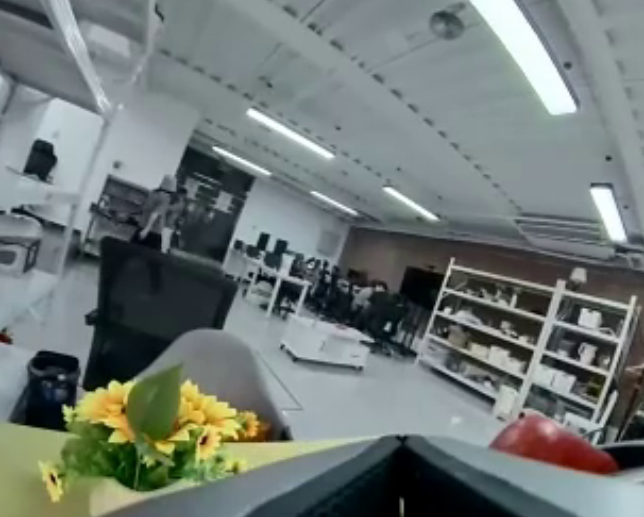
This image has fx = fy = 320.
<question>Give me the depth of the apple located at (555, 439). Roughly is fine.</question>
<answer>11 cm</answer>
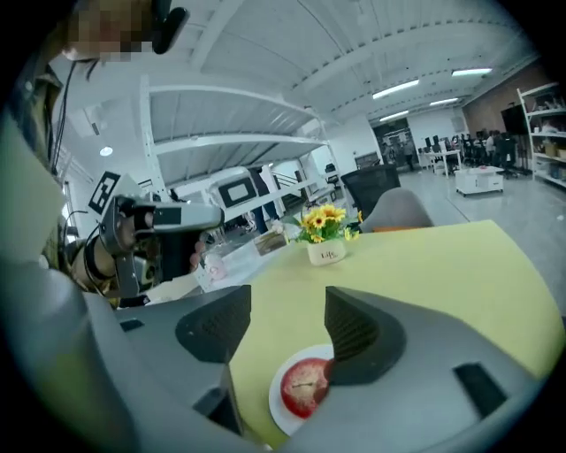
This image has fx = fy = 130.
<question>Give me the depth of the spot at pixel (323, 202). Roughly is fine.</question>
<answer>176 cm</answer>
